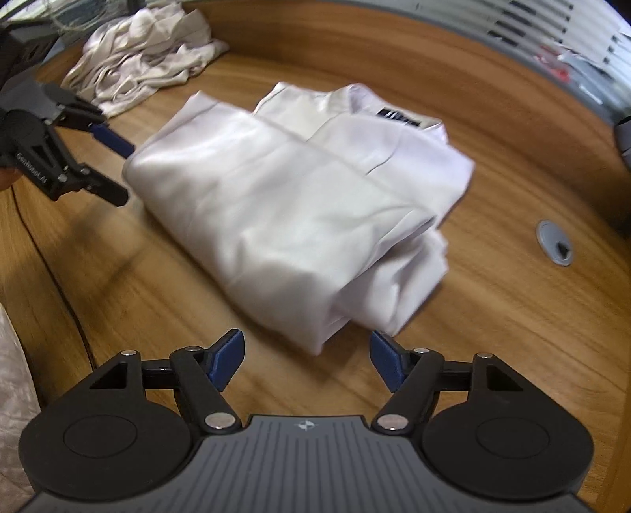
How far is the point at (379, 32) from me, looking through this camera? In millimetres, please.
318 mm.
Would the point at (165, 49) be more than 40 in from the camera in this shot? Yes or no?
No.
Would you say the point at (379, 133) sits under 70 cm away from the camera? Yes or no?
Yes.
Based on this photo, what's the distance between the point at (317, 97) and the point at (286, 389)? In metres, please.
0.339 m.
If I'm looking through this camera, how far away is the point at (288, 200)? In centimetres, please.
20.7 cm.
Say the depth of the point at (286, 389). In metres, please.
0.192 m.
